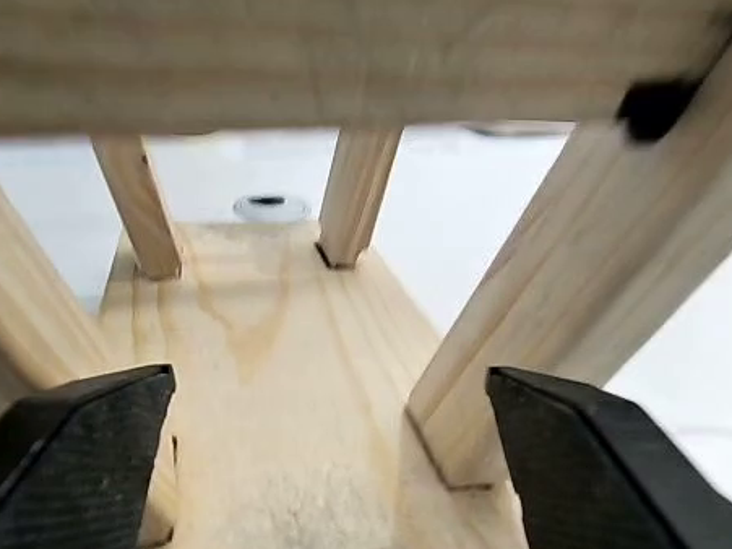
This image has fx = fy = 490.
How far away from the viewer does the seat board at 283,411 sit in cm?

15.7

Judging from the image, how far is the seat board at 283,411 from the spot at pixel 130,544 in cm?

8.6

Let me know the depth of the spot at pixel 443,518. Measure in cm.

12.5

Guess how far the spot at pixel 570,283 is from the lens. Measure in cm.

10.7

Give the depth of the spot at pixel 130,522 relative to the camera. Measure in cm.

7.3

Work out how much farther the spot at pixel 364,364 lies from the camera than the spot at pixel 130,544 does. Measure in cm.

12.2

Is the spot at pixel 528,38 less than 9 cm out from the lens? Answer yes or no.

Yes.

